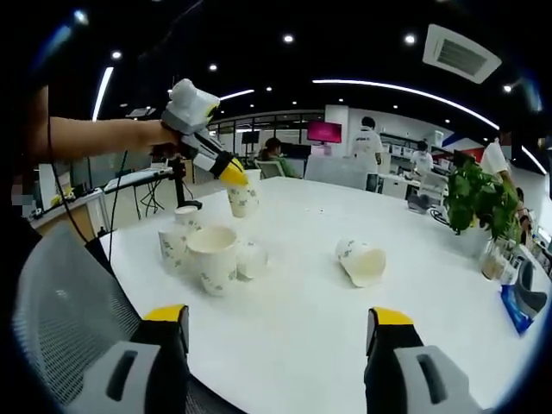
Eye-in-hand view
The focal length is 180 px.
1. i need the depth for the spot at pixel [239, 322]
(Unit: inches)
8.4 in.
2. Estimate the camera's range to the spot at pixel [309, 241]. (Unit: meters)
0.436 m.
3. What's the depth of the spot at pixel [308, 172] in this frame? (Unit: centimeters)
127.6 cm.
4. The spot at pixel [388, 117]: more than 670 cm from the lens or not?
Nope.
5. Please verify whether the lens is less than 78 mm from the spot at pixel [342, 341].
Nope.
